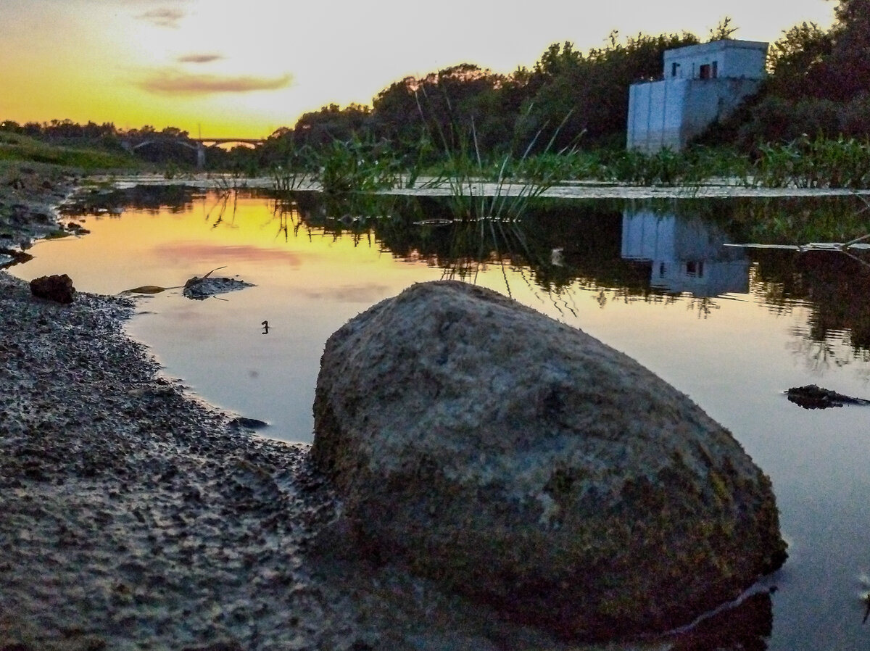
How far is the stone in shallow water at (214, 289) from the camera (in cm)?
404.3
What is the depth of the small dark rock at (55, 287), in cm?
343.8
